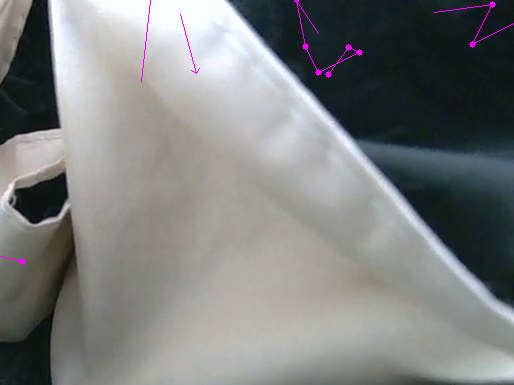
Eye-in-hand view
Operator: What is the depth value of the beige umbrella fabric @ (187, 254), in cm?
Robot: 7.9 cm.
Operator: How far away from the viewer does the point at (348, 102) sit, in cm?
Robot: 7.8 cm.
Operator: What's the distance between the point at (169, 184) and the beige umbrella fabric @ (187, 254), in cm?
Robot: 1.0 cm.
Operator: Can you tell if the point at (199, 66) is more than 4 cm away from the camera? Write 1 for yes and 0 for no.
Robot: 1
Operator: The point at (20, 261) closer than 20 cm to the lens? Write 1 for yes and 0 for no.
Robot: 1
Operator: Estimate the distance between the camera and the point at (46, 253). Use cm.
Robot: 8.9 cm.
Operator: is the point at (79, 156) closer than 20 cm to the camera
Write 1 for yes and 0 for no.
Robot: 1
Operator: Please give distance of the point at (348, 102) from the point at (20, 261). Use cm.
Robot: 5.5 cm.
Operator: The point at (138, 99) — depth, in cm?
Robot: 7.6 cm.
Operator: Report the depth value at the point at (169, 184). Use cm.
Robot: 7.8 cm.
